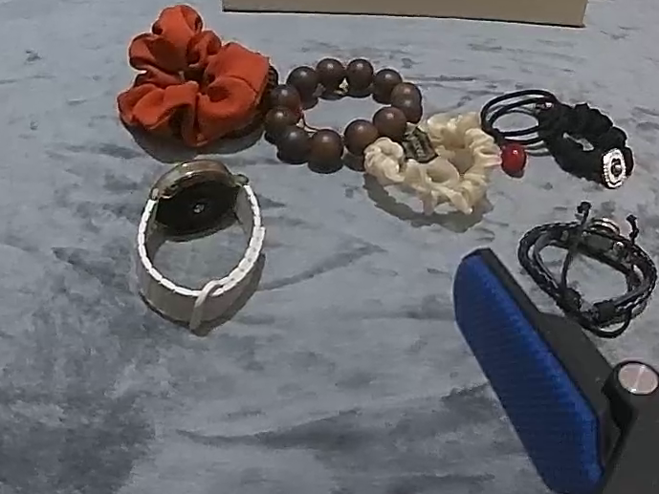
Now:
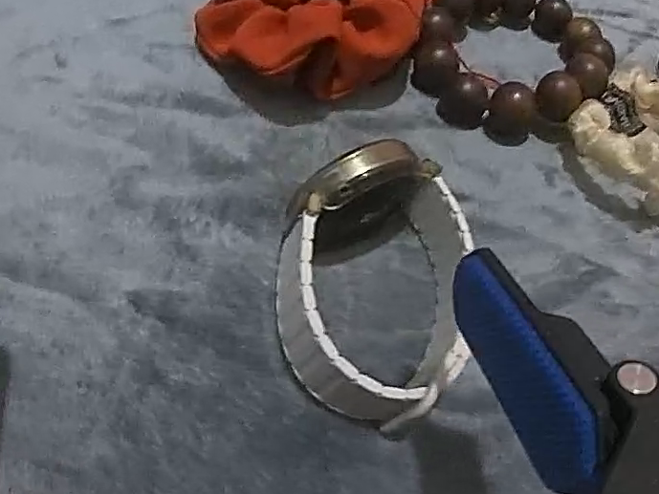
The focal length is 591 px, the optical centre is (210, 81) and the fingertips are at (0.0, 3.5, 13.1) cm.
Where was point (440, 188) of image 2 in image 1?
[247, 192]
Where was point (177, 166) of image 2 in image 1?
[96, 185]
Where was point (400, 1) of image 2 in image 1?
[241, 80]
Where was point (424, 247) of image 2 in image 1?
[244, 233]
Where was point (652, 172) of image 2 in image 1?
[410, 180]
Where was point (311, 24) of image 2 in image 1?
[174, 96]
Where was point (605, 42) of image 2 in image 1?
[419, 98]
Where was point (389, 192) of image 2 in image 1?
[212, 193]
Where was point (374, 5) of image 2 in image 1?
[223, 83]
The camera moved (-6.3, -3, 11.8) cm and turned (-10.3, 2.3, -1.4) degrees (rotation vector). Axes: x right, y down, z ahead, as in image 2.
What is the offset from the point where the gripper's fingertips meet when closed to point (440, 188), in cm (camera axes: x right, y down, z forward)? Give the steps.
Same point in image 1: (247, 192)
Lens distortion: noticeable, but triangulation still works here
Without the rotation = (247, 192) rotated by (10.3, -2.3, 1.4) degrees = (221, 85)
Shift in x = 221 − 440 = -219 px
Pixels from centre = 221 − 210 = 11 px
Depth = (focal length × move right − pixels from centre × move ahead) ÷ shift = (591 × (-6.3) − 11 × 11.8) ÷ (-219) = (-3723.3 − 129.8) ÷ (-219) = -3853.1 ÷ (-219) = 17.6 cm
Right of the camera ≈ 7.3 cm
Down from the camera ≈ 3.4 cm
Offset = (right, down, depth) − fingertips = (7.3, 3.4, 17.6) − (0.0, 3.5, 13.1) = (7.3, -0.1, 4.5) cm
Between the fingers? no
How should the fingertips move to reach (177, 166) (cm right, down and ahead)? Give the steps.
Same point in image 1: (96, 185)
Lens distortion: small
Without the rotation = (96, 185) rotated by (10.3, -2.3, 1.4) degrees = (72, 75)
Shift in x = 72 − 177 = -105 px
Pixels from centre = 72 − 210 = -138 px
Depth = (focal length × move right − pixels from centre × move ahead) ÷ shift = (591 × (-6.3) − (-138) × 11.8) ÷ (-105) = (-3723.3 − (-1628.4)) ÷ (-105) = -2094.9 ÷ (-105) = 20.0 cm
Right of the camera = (x − centre x) × depth ÷ focal length = (177 − 210) × 20.0 ÷ 591 = -1.1 cm
Down from the camera = (y − centre y) × depth ÷ focal length = (166 − 81) × 20.0 ÷ 591 = 2.9 cm
Offset = (right, down, depth) − fingertips = (-1.1, 2.9, 20.0) − (0.0, 3.5, 13.1) = (-1.1, -0.6, 6.9) cm
Between the fingers? no
